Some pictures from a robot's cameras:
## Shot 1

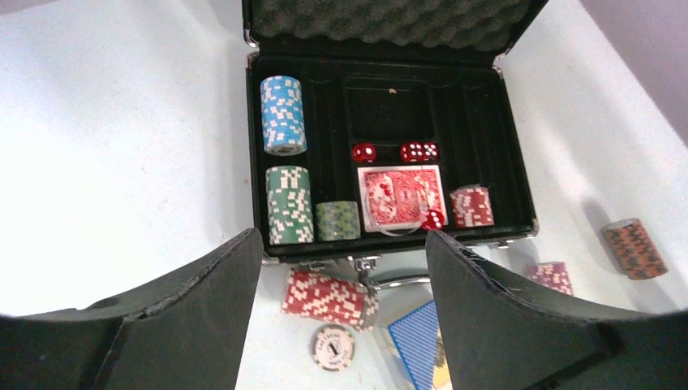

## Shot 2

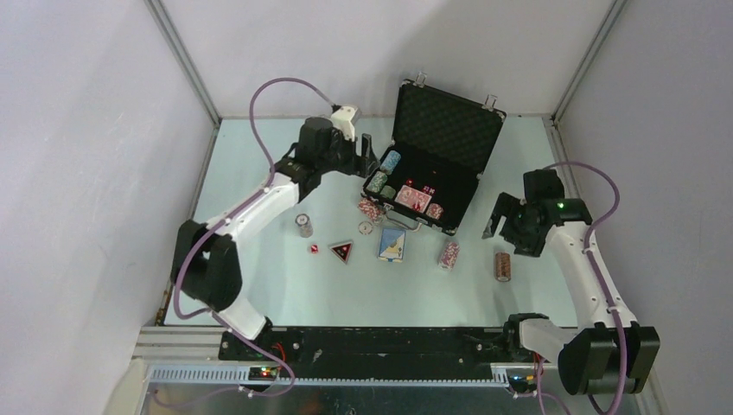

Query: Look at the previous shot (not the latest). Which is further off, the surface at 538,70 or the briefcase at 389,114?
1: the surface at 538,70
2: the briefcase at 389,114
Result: 1
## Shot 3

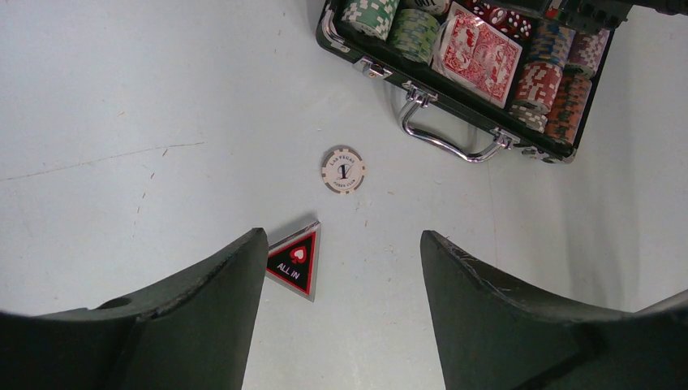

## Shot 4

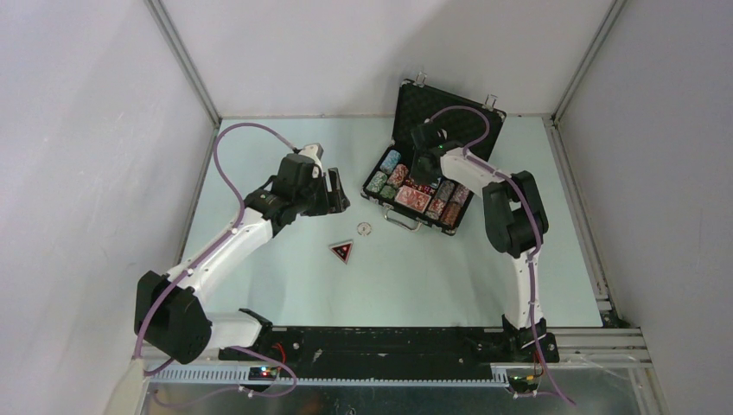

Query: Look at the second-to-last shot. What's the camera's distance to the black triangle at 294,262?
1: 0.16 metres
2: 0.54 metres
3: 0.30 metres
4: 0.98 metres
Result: 3
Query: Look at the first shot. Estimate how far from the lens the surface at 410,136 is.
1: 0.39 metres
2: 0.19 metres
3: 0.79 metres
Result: 1
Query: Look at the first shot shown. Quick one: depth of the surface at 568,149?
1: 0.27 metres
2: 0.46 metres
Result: 2
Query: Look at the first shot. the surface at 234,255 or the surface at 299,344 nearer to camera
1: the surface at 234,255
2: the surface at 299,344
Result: 1
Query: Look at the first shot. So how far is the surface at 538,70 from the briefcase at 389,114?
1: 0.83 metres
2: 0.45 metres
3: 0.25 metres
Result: 3
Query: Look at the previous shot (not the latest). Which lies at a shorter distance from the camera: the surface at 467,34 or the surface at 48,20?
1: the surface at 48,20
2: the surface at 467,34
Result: 1
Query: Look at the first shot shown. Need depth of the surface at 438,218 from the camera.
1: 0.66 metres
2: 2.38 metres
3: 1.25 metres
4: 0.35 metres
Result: 4
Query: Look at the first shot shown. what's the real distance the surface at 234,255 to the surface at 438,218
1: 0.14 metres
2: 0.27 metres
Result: 2
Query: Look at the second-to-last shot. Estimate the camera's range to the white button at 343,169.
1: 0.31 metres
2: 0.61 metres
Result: 1
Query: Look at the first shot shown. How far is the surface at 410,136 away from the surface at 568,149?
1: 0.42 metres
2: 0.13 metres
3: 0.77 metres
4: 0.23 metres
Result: 4
